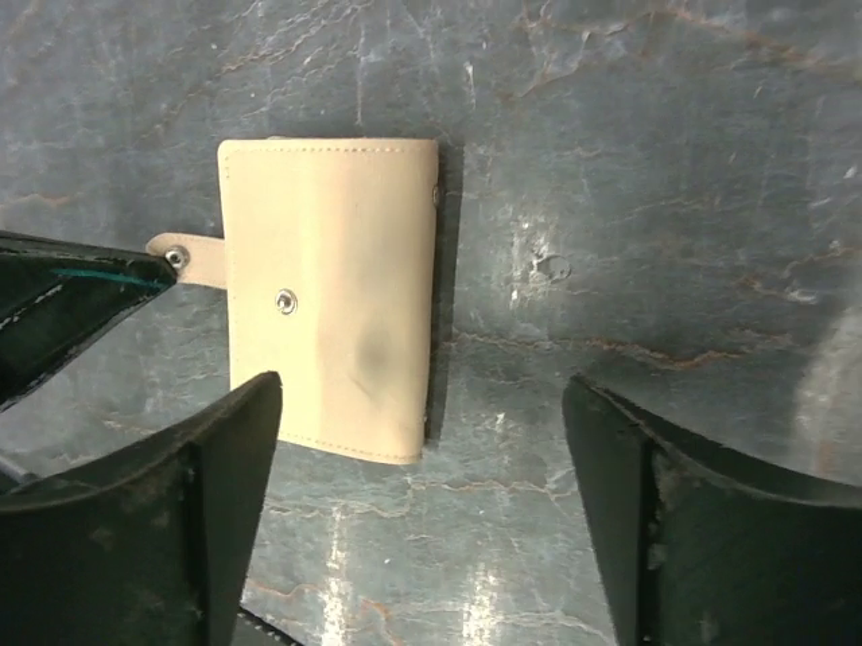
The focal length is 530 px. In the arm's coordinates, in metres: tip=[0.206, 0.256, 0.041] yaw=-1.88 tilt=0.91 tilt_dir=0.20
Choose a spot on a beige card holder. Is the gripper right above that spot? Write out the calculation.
Beige card holder: pixel (321, 261)
Going straight down, the gripper lands at: (468, 368)
Error right in the image ≈ -0.041 m
Error up in the image ≈ 0.035 m
Image right, in the arm's axes = (cos(yaw), sin(yaw)) = (cos(-1.88), sin(-1.88)) = (-0.304, -0.953)
Image up, in the arm's axes = (-sin(yaw), cos(yaw)) = (0.953, -0.304)
Move = error right * image right + error up * image up = -0.041 * (-0.304, -0.953) + 0.035 * (0.953, -0.304) = (0.046, 0.028) m
Target = tip + move = (0.206, 0.256) + (0.046, 0.028) = (0.252, 0.284) m
Length of the move = sqrt(0.046^2 + 0.028^2) = 0.054 m
Lined up (within 0.02 m)? 0.054 >= 0.02, so no
